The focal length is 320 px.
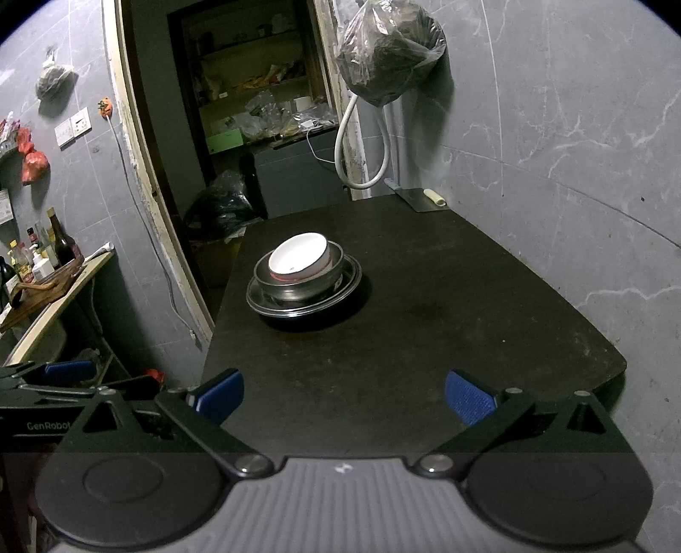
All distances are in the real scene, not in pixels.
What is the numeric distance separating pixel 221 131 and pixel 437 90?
1.92 metres

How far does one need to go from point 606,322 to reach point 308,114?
1.62 meters

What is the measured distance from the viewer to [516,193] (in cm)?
43.6

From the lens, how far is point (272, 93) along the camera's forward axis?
1887mm

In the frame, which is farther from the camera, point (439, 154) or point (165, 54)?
point (165, 54)

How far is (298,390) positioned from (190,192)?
6.813 feet

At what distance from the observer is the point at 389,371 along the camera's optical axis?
0.33 metres

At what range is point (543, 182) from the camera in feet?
1.19

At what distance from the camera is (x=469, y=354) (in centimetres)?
32.5

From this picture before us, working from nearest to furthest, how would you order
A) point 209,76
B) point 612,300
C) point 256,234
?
point 612,300
point 256,234
point 209,76

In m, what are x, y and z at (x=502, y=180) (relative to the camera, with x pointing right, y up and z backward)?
(0.262, 0.190, -0.459)

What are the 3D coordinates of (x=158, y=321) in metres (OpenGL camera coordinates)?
(-0.814, -0.121, -1.187)

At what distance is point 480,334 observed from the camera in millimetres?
347

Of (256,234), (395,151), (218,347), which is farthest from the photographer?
(395,151)

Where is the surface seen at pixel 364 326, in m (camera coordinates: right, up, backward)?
(0.022, -0.042, -0.399)

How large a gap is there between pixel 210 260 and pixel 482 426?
215.1cm

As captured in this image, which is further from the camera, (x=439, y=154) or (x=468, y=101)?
(x=439, y=154)

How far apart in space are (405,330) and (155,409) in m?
0.33

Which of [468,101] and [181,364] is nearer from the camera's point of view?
[468,101]

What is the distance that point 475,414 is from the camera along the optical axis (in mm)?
99

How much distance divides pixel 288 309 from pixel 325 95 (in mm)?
2046

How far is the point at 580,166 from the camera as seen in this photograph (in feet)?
0.92

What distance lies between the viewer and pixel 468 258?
495 millimetres
